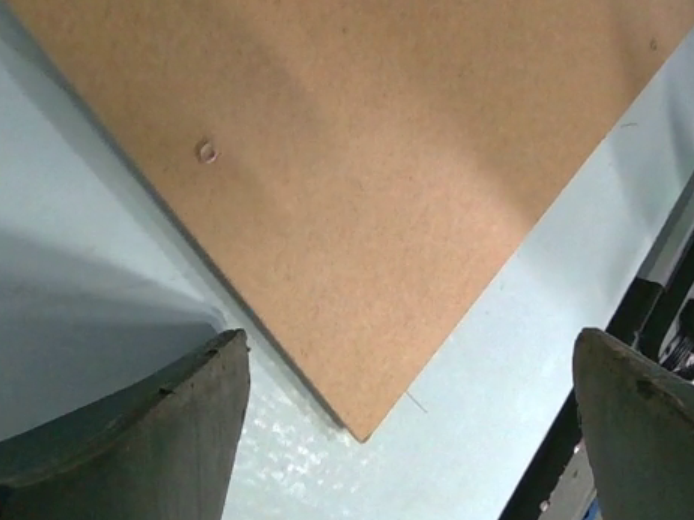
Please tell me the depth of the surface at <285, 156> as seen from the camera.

14.8 cm.

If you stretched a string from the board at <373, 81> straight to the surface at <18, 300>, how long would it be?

9.0 cm.

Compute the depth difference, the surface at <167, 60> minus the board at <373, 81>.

-3.4 cm.

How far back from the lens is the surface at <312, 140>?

15.2 cm.

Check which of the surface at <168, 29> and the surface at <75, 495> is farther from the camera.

The surface at <168, 29>.

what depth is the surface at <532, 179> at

21.7 cm.

